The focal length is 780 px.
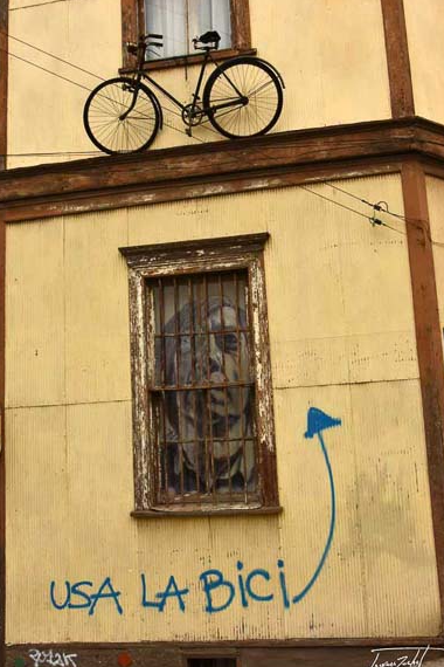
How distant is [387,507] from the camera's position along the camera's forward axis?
6.94 m

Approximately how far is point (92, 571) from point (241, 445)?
1.86 m

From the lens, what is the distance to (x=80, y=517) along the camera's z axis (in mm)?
7556

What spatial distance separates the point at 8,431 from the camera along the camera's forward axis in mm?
7910

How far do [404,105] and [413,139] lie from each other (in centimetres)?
40

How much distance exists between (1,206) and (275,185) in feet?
9.62

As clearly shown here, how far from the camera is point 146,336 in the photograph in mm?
7757

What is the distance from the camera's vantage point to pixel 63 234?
8.07 meters

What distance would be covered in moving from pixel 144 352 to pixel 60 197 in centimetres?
190

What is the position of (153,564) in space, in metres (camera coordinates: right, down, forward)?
(-0.65, 2.18, 7.33)

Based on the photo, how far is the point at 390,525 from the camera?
692 cm

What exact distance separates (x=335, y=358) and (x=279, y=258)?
1.12 metres

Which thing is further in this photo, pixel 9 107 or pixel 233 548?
pixel 9 107

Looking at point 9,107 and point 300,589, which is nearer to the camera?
point 300,589

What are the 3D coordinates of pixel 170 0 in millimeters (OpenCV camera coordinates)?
(-564, -3606, 8445)

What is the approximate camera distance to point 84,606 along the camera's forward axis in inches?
292

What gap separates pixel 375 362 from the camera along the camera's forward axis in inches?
282

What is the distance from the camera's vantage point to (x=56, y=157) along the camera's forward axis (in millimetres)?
8201

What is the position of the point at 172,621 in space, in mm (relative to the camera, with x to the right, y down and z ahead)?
(-461, 2676, 7206)

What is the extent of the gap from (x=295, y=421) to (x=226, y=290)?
1.49m
